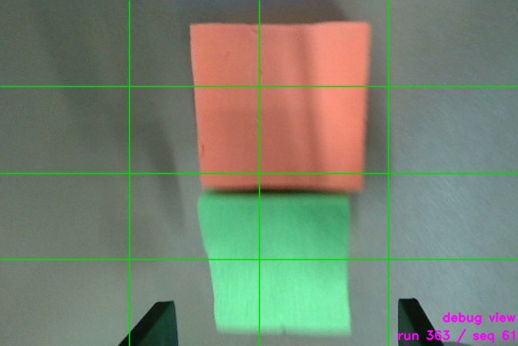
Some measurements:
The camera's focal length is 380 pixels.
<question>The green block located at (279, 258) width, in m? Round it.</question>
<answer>about 0.06 meters</answer>
